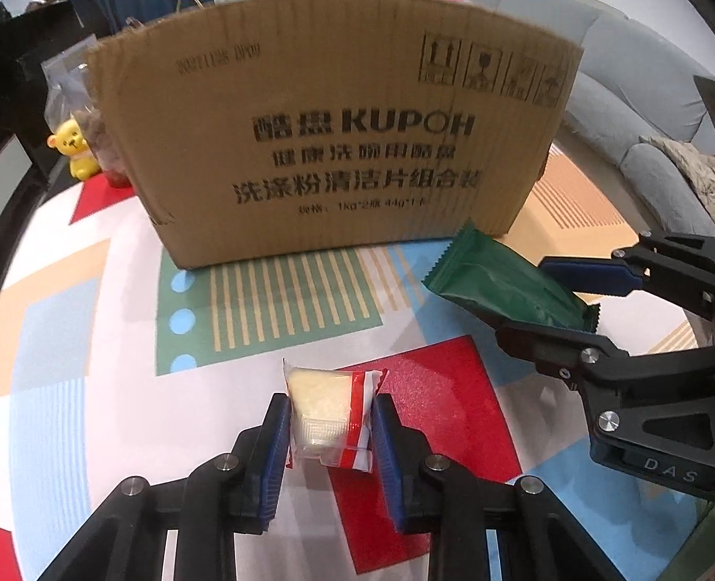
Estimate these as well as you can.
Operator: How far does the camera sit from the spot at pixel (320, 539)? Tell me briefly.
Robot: Roughly 11.3 cm from the viewpoint.
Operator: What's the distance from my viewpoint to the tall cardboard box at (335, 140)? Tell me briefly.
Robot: Roughly 13.5 cm from the viewpoint.
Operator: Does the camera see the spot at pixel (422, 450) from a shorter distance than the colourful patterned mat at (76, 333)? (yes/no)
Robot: Yes
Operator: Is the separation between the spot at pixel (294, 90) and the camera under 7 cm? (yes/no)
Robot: No
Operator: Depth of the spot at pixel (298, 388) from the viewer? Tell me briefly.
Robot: Maybe 11.5 cm.
